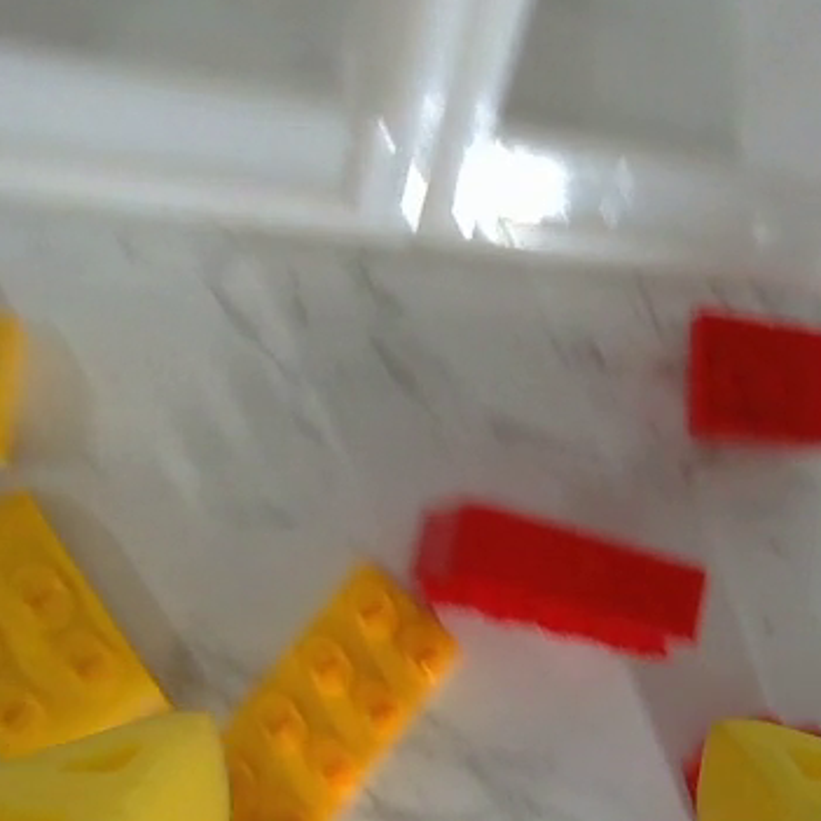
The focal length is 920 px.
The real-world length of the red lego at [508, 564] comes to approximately 0.067 m.
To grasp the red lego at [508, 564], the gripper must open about 0.024 m.
